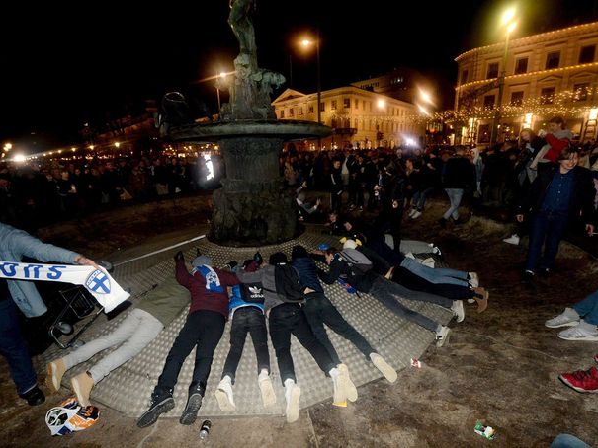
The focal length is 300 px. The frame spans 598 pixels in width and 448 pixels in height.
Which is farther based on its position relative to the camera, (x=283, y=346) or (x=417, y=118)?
(x=417, y=118)

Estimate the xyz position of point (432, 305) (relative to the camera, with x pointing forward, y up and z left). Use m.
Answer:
(5.05, -1.36, -2.22)

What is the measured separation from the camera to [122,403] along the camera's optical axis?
11.1ft

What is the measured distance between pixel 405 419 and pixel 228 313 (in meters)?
2.40

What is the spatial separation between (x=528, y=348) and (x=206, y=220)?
9.48 metres

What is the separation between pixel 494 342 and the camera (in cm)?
420

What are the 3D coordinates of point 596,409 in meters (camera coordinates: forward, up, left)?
(3.14, -1.88, -3.02)

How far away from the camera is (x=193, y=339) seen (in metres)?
3.64

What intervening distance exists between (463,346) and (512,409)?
1.01m

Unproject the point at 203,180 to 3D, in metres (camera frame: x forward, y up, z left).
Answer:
(13.56, 2.03, 4.45)

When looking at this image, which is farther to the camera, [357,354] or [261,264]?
[261,264]

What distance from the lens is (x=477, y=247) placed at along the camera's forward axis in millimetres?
7759

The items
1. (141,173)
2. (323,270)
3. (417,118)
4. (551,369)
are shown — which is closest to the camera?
(551,369)

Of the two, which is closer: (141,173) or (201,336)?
(201,336)

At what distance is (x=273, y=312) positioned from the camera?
13.1 ft

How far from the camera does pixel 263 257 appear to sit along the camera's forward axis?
17.3 ft

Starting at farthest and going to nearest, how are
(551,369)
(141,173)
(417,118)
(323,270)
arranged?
(417,118) → (141,173) → (323,270) → (551,369)

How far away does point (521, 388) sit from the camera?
135 inches

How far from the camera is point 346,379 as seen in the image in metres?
3.29

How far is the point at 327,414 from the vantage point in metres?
3.21

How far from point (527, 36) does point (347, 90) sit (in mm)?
26349

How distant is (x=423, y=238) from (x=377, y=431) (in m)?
6.77

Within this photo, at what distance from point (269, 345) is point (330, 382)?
0.93 m
